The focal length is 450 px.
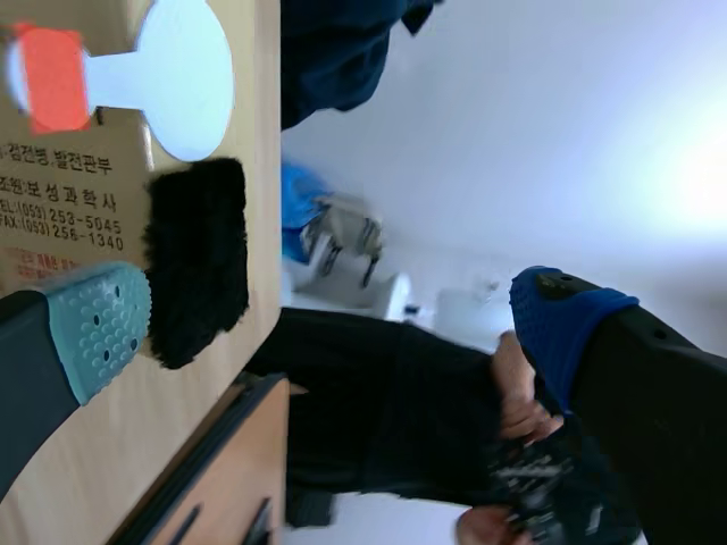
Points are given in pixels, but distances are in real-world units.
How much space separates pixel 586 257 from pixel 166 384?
223.0cm

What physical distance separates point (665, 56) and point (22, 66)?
1.350 meters

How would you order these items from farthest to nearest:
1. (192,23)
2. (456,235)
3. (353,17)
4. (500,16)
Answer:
(456,235) > (500,16) > (353,17) > (192,23)

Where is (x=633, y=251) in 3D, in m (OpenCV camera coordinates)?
(1.222, -0.085, 2.052)

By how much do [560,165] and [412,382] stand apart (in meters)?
1.142

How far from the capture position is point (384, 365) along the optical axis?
842mm

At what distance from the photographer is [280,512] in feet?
2.583

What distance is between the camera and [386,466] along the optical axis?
2.697ft

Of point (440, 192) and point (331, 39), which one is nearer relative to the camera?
point (331, 39)

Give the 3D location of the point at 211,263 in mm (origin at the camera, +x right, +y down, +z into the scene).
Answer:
(-80, -3, 223)

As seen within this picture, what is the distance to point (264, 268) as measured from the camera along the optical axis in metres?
0.557

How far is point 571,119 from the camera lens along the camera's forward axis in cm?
137.1

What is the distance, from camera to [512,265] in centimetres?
256.4

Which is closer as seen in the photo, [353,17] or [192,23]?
[192,23]

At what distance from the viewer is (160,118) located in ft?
0.611

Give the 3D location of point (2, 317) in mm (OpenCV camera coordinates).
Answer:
(-60, 8, 72)

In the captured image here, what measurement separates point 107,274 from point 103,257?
132 millimetres

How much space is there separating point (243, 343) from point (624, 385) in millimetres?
512

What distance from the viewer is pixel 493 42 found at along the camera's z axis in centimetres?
117.8

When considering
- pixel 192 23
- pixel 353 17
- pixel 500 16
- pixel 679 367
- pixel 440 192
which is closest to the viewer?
pixel 679 367

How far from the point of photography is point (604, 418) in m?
0.082

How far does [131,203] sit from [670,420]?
200 millimetres

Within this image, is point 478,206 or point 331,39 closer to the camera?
point 331,39
